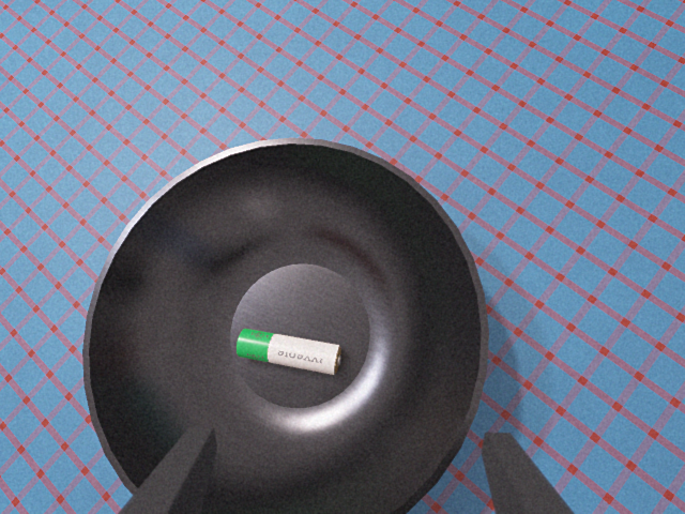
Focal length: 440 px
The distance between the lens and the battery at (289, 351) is 0.210 m.
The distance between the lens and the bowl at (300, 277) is 0.234 m.
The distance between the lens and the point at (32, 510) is 0.225 m.
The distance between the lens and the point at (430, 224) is 0.193 m.
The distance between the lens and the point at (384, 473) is 0.179 m.
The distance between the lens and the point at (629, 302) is 0.213 m.
